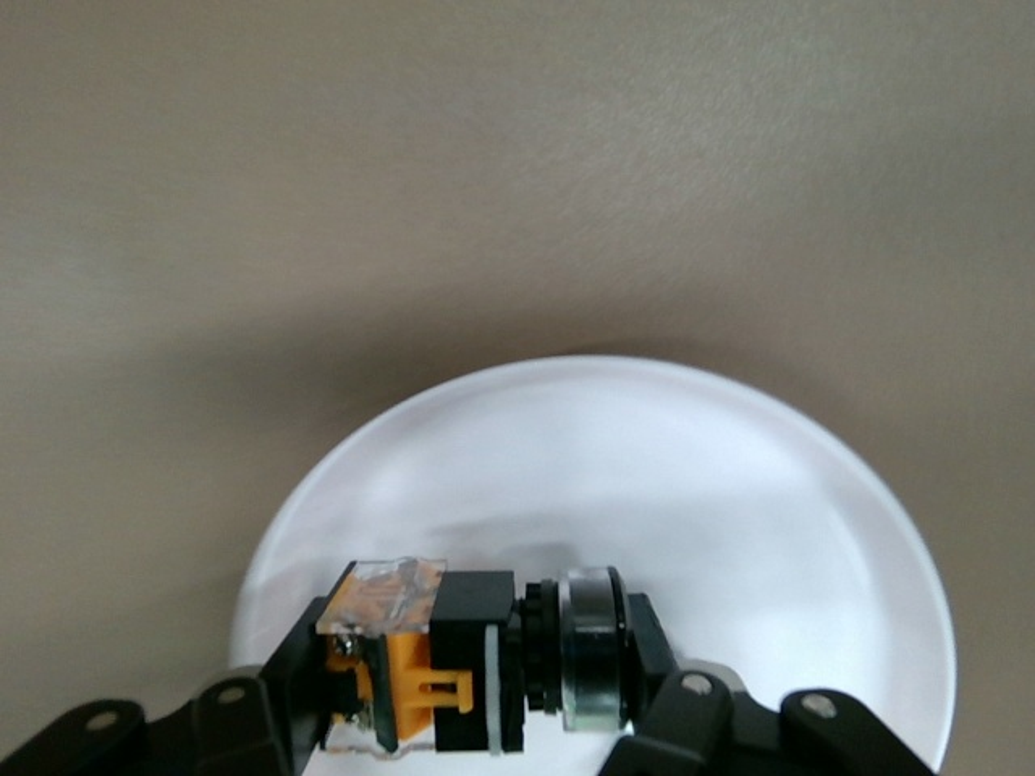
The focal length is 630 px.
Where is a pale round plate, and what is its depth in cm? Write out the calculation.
Position in the image: (785, 569)
Edge pixels: (297, 490), (940, 585)
Apparent size = √((940 − 297)² + (585 − 490)²) = 650 px
Real size ≈ 16.0 cm
Distance = focal length × real size ÷ apparent size = 630 × 16.0 ÷ 650 = 15.5 cm
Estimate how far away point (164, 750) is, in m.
0.10
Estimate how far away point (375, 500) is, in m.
0.17
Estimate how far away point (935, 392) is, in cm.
16.0
